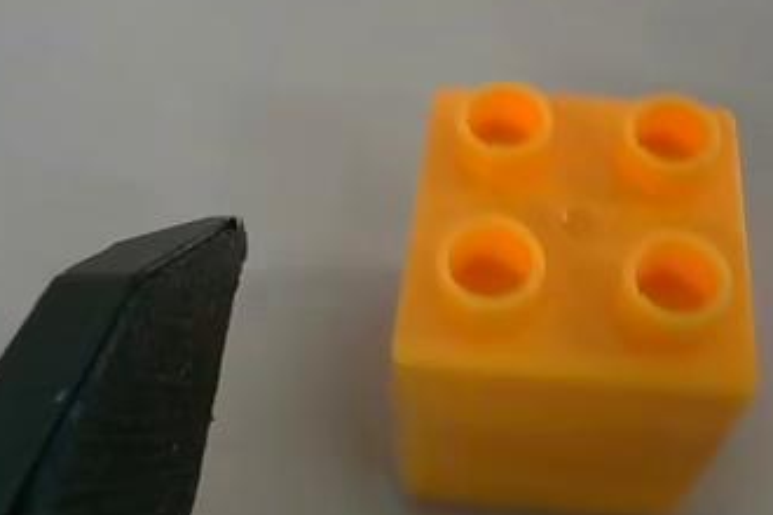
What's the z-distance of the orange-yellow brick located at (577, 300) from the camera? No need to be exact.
9 cm

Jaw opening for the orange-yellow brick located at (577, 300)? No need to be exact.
3 cm

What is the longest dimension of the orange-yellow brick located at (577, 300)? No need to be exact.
5 cm

